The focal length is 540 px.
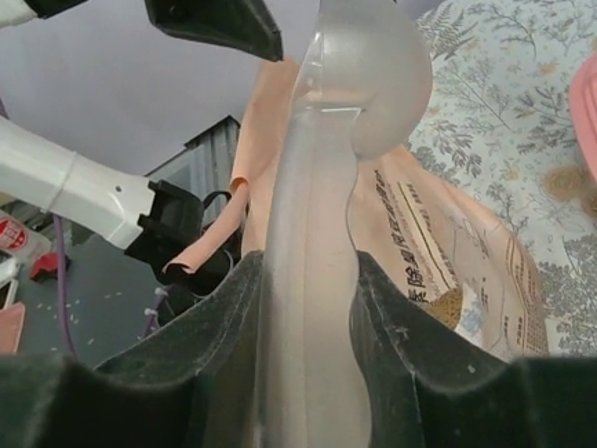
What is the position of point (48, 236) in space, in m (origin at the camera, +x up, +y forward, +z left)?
(-0.022, 1.004, 0.456)

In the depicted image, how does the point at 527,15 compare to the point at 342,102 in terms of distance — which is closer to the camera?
the point at 342,102

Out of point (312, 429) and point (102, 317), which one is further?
point (102, 317)

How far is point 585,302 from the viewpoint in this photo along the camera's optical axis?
422 mm

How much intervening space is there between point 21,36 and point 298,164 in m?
0.719

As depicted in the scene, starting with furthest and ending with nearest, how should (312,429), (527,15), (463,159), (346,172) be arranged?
(527,15)
(463,159)
(346,172)
(312,429)

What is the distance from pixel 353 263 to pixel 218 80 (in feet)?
2.405

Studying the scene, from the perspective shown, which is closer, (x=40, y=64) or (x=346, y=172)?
(x=346, y=172)

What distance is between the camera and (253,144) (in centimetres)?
27.7

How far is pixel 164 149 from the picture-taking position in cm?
89.7

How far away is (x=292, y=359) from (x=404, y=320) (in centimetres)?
3.7

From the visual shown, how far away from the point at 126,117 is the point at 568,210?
2.120 feet

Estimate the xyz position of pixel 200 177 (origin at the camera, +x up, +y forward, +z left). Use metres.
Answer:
(0.072, 0.833, 0.150)

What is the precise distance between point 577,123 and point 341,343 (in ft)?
1.224

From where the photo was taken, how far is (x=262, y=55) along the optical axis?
0.218 metres

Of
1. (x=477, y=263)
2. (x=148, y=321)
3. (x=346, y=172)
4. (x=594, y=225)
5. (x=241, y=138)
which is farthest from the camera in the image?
(x=148, y=321)

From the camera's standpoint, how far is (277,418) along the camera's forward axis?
0.389 feet

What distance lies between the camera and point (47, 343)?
2.659ft

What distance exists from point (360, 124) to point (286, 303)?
0.068 meters

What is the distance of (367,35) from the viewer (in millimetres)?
173

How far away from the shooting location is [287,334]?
4.95 inches

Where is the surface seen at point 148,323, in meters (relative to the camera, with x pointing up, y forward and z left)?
(-0.126, 0.705, 0.191)

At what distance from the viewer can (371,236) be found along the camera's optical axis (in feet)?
0.919
